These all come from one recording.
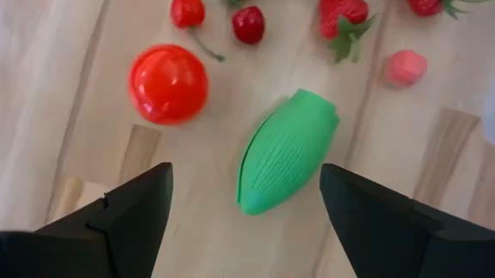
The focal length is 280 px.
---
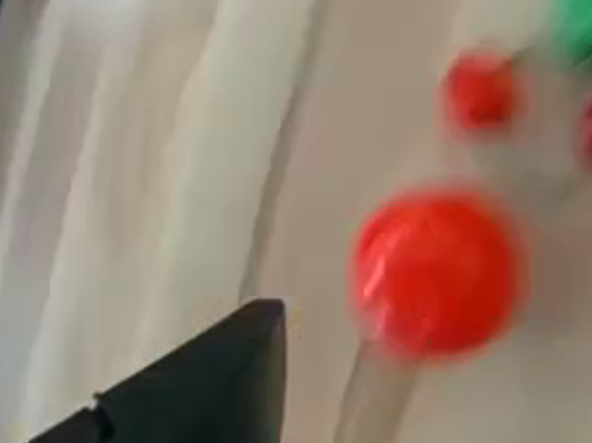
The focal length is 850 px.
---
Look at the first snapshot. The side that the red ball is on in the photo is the left.
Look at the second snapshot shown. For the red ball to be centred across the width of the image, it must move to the left.
